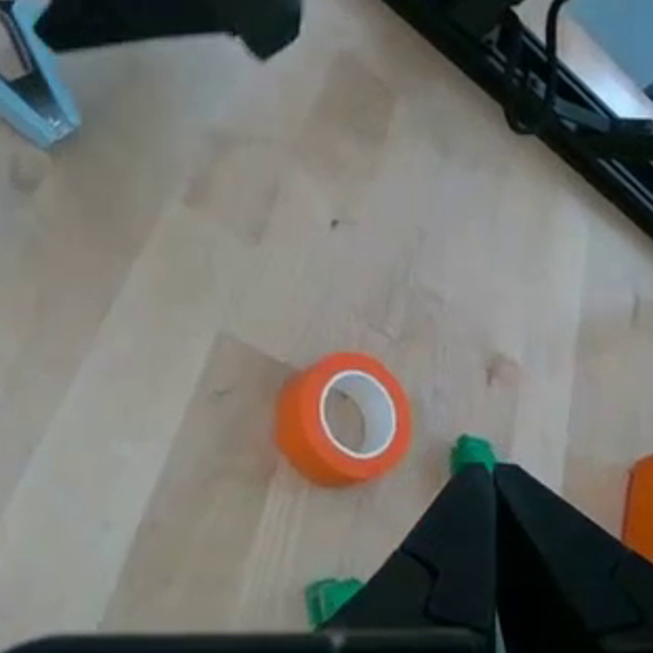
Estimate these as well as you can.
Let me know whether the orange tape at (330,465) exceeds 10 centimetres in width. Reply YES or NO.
NO.
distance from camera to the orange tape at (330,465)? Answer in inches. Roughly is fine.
Roughly 12 inches from the viewpoint.
